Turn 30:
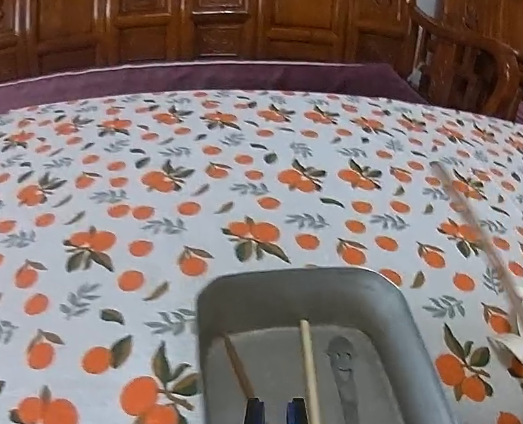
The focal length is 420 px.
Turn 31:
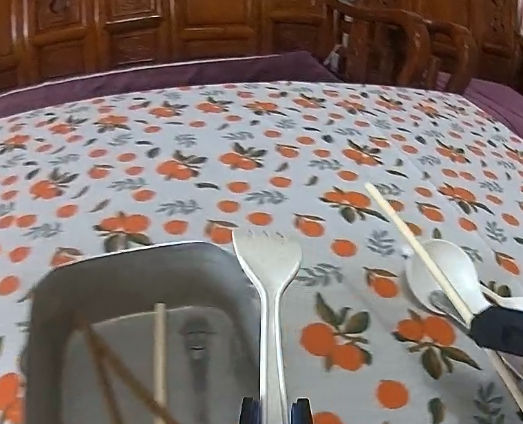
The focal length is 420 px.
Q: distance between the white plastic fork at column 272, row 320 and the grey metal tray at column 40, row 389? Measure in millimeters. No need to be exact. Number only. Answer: 136
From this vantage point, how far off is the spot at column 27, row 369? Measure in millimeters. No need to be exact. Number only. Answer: 173
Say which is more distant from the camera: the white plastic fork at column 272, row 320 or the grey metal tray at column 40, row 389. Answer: grey metal tray
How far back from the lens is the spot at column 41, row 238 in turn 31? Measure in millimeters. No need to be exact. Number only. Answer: 338
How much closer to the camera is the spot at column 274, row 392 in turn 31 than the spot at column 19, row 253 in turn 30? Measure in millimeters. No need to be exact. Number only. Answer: 209
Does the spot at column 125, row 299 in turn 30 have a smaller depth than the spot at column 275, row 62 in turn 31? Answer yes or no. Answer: Yes
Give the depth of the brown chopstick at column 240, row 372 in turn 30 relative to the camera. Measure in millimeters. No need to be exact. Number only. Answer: 247
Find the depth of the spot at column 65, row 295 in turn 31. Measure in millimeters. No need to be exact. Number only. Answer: 236
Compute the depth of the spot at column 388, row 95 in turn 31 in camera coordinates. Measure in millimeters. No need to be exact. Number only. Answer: 698
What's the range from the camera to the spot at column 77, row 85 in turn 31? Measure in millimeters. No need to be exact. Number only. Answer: 1047
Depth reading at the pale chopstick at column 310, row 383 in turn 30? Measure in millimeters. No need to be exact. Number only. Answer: 241
